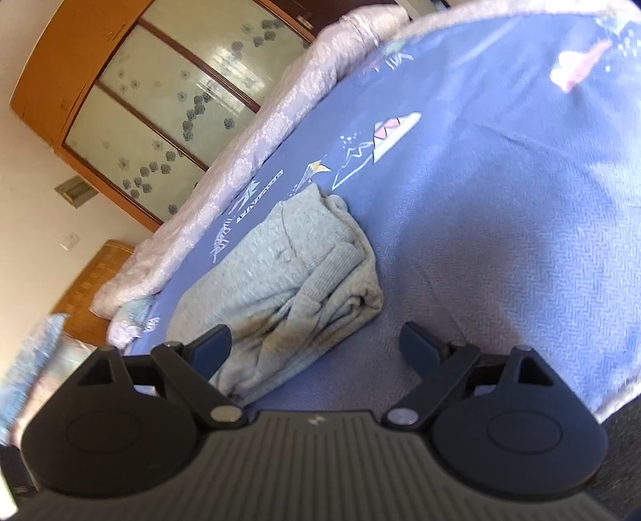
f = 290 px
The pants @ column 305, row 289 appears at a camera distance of 20.0cm.
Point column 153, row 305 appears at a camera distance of 111.6cm.
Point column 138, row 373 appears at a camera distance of 7.7cm.
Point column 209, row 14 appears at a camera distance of 160.0cm.
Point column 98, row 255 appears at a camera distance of 166.2cm.
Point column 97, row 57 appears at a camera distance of 154.2cm.
